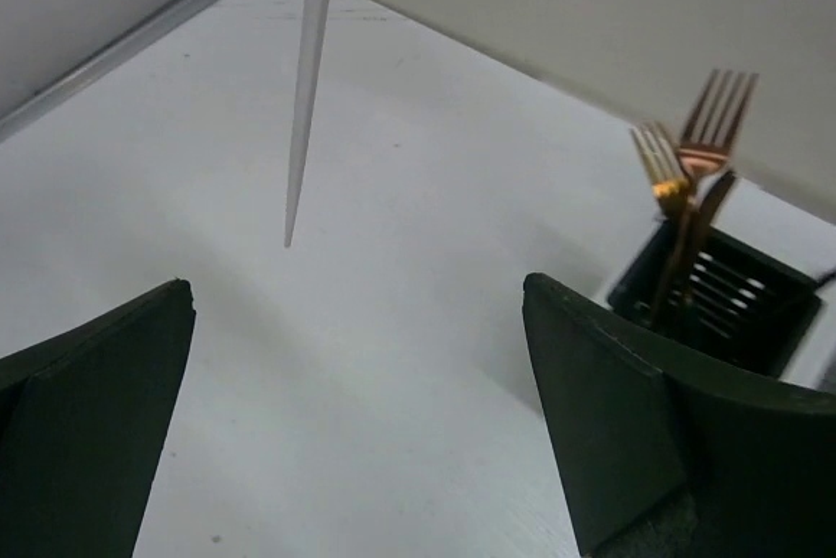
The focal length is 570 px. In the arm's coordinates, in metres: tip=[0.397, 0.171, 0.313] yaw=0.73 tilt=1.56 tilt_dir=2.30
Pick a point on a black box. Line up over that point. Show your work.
Black box: pixel (722, 293)
Spot straight below the gripper: (424, 520)
Offset right in the image ≈ 0.188 m
Offset up in the image ≈ 0.095 m
Image right, in the arm's axes = (cos(yaw), sin(yaw)) = (cos(0.73), sin(0.73)) = (0.745, 0.667)
Image up, in the arm's axes = (-sin(yaw), cos(yaw)) = (-0.667, 0.745)
Move = offset right * image right + offset up * image up = 0.188 * (0.745, 0.667) + 0.095 * (-0.667, 0.745) = (0.077, 0.196) m
Goal = tip + move = (0.397, 0.171) + (0.077, 0.196) = (0.474, 0.367) m
Distance to move = sqrt(0.077^2 + 0.196^2) = 0.211 m
Lined up before moving (within 0.02 m)? 0.211 >= 0.02, so no
